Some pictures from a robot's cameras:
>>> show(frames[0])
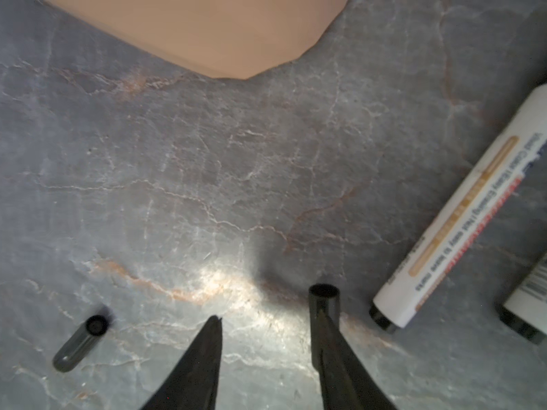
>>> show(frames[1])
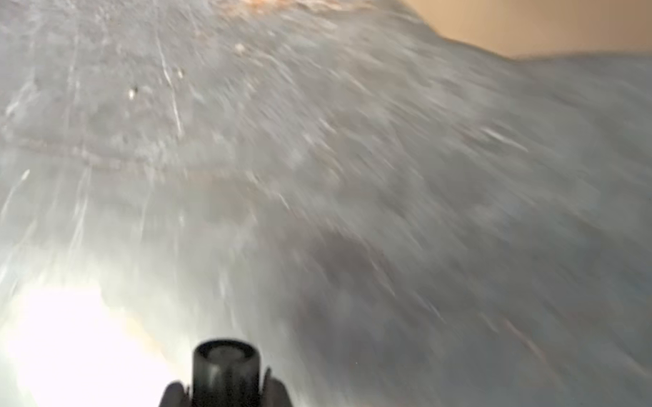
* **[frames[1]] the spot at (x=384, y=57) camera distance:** 13.4 centimetres
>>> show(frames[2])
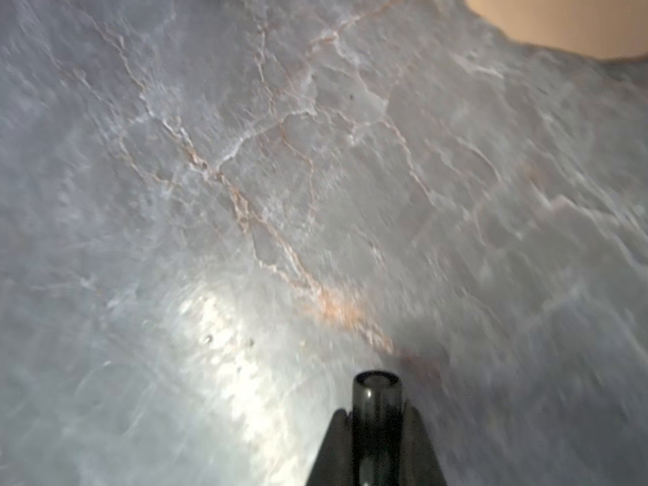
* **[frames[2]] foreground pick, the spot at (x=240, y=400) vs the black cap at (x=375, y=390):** the black cap at (x=375, y=390)
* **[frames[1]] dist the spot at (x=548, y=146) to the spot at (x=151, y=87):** 10.7 centimetres
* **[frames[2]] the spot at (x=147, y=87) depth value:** 13.6 centimetres
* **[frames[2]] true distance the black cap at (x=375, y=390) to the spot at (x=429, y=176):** 6.1 centimetres
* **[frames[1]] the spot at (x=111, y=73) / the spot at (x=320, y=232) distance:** 7.4 centimetres
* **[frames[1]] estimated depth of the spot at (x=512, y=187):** 13.7 centimetres
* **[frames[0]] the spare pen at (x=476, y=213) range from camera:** 8.7 centimetres
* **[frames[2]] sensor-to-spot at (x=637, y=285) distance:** 8.7 centimetres
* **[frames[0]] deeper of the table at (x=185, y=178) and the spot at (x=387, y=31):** the table at (x=185, y=178)
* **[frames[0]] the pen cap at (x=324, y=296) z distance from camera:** 10.3 centimetres
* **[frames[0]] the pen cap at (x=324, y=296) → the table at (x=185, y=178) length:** 8.9 centimetres
